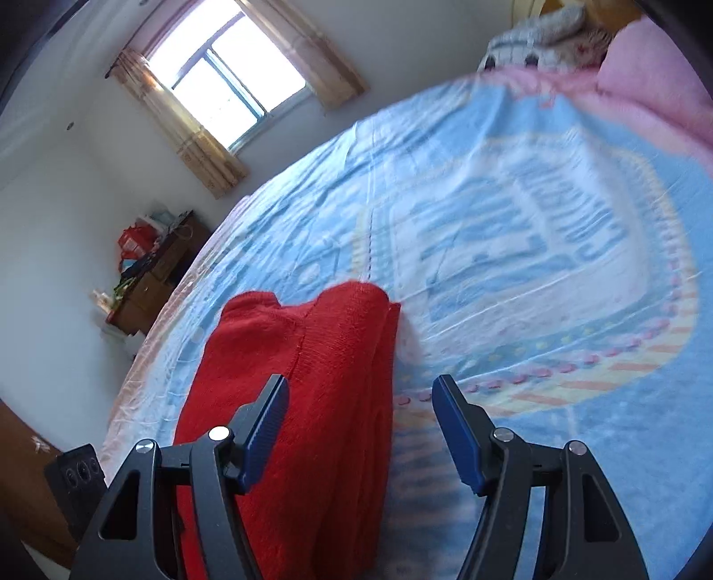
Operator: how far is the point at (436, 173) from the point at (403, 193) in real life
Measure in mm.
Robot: My estimate is 51mm.
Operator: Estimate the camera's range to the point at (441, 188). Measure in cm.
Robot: It's about 27.4cm away.
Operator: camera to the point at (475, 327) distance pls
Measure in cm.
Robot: 15.8cm.
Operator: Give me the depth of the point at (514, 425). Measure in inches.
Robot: Close to 4.3in.
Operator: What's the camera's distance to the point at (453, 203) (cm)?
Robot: About 24.5cm.
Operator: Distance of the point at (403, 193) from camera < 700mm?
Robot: Yes
